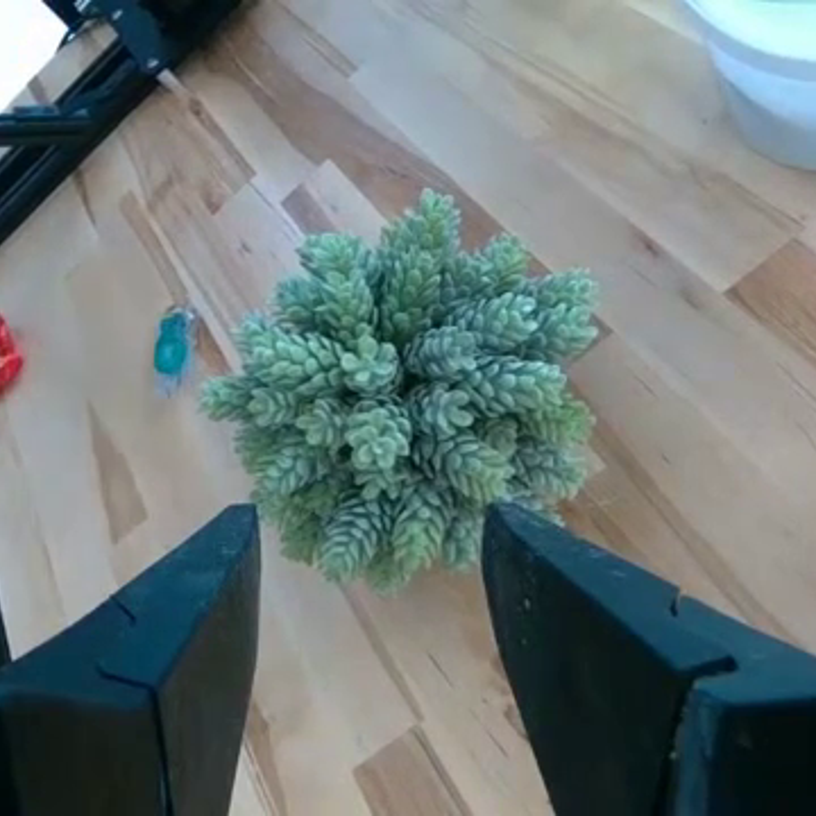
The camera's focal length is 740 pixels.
Ignoring left-right and up-down, how far ahead of the fingers along the gripper's pointing direction is the plant seen at (402, 406)? Tell me briefly.

Roughly 14.0 centimeters ahead of the tips.

What's the sideways correction so the jaws line up with the plant seen at (402, 406)? Answer in a sentence.

My estimate is 2.0 centimeters to the right.

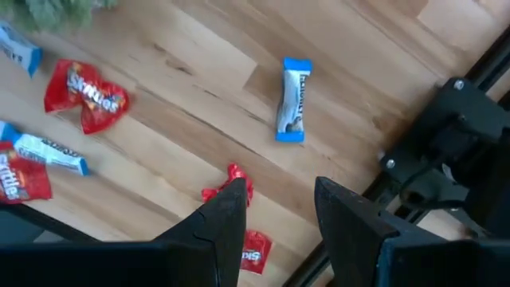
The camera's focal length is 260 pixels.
Ignoring left-right and up-down, how far ahead of the fingers along the gripper's pointing direction is the red candy seen at (78, 88)? Tell me briefly.

Roughly 17.4 centimeters ahead of the tips.

What's the sideways correction so the jaws line up with the red candy seen at (78, 88)? Answer in a sentence.

My estimate is 20.0 centimeters to the left.

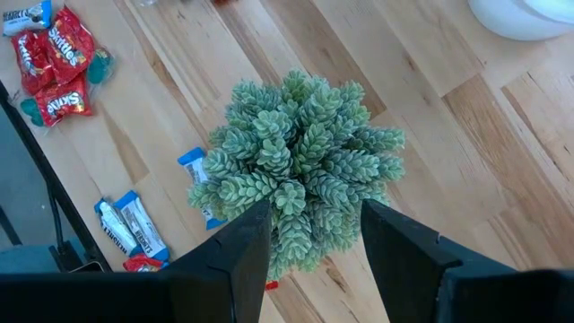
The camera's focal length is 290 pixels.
Ignoring left-right and up-down, how far ahead of the fingers along the gripper's pointing direction is the white cup seen at (521, 19)? Tell me briefly.

Roughly 13.1 centimeters ahead of the tips.

What's the sideways correction so the jaws line up with the red-wrapped candy seen at (37, 71)? Answer in a sentence.

My estimate is 34.0 centimeters to the left.

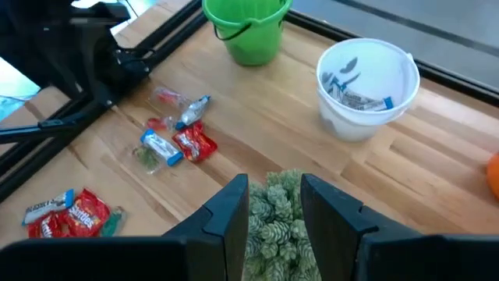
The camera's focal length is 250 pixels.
Ignoring left-right and up-down, how far ahead of the fingers along the gripper's pointing direction is the plant seen at (279, 257)? Tell me briefly.

Roughly 11.1 centimeters ahead of the tips.

What's the sideways correction so the jaws line up with the plant seen at (279, 257)? Answer in a sentence.

My estimate is 1.6 centimeters to the right.

